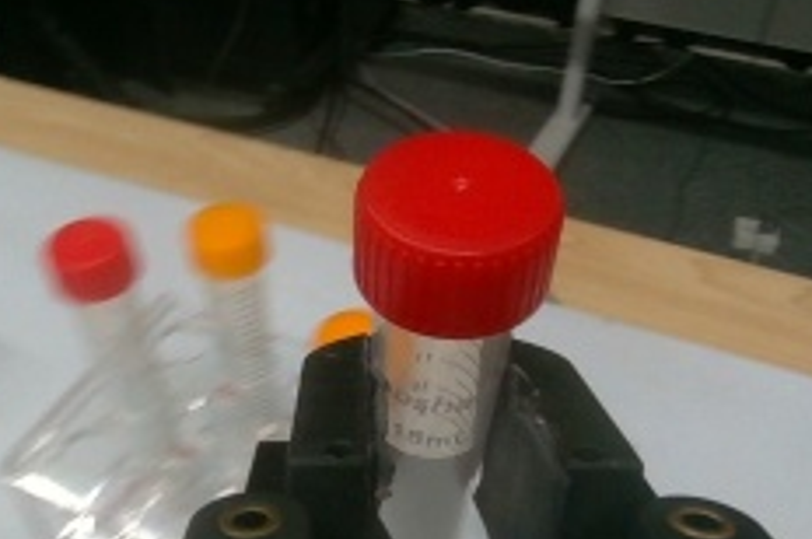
1. What depth does the camera see the red cap @ column 92, row 250 at?
7.0 in
2. I'd like to know the width of the red cap @ column 92, row 250.
0.7 in
